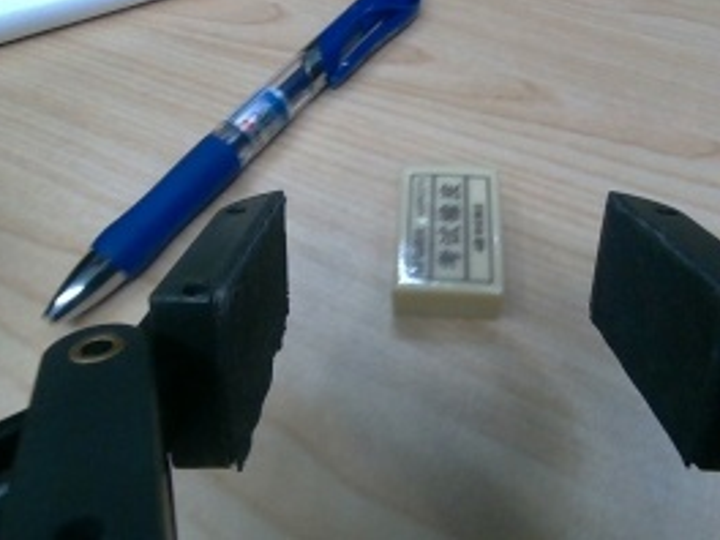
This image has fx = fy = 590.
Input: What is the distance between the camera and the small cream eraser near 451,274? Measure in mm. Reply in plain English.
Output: The small cream eraser near 451,274 has a depth from the camera of 119 millimeters.
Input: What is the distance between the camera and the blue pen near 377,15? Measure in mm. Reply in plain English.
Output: The blue pen near 377,15 has a depth from the camera of 174 millimeters.
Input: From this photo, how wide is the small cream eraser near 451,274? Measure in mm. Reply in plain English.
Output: The true width of the small cream eraser near 451,274 is 21 millimeters.
